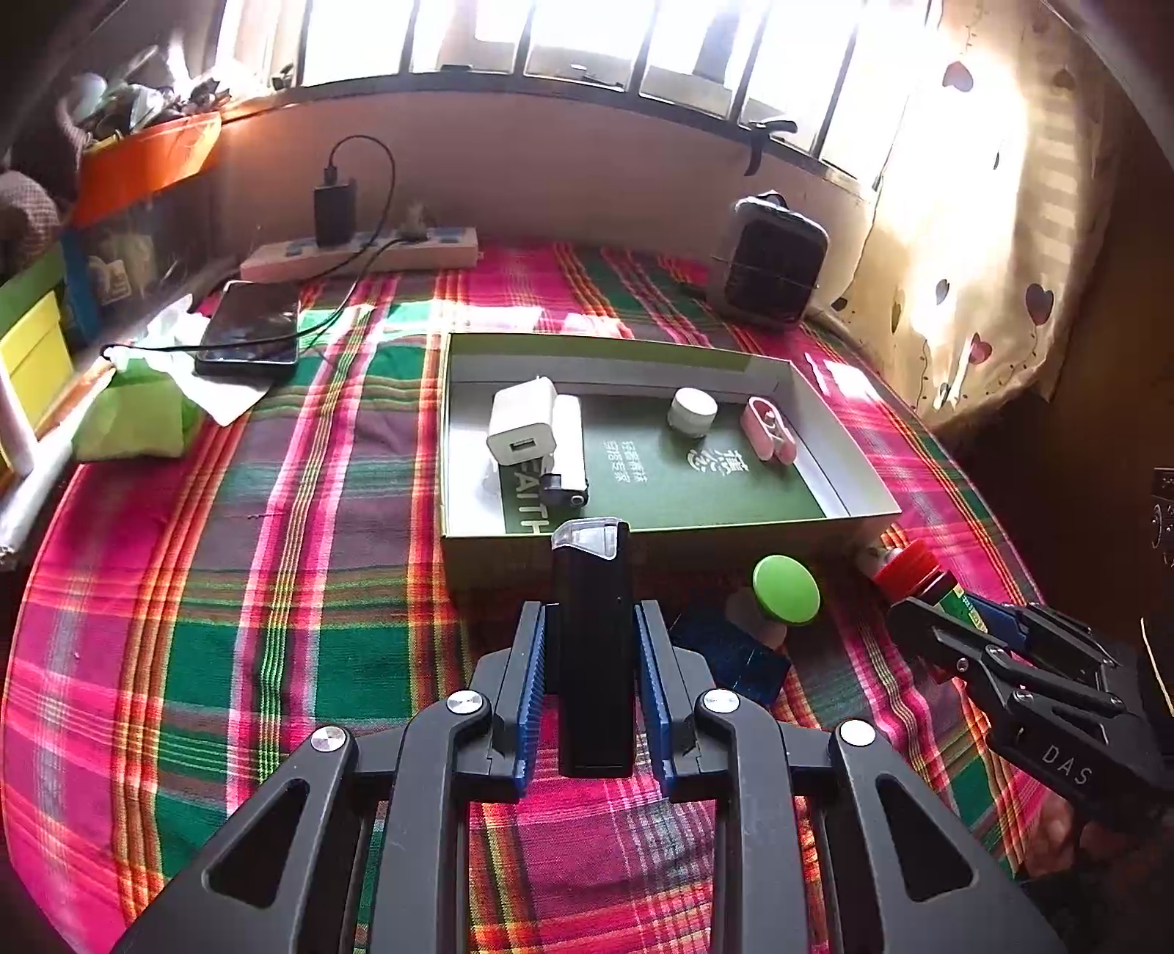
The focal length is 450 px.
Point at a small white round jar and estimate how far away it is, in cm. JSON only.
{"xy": [692, 410], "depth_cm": 25.8}
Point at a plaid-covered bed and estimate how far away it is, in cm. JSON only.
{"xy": [293, 587], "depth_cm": 15.8}
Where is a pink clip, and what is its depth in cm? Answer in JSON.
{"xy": [767, 430], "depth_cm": 26.4}
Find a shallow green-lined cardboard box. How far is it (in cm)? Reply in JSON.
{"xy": [660, 535], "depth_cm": 17.0}
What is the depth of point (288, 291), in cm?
30.4
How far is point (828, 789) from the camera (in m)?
0.061
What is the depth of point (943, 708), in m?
0.169
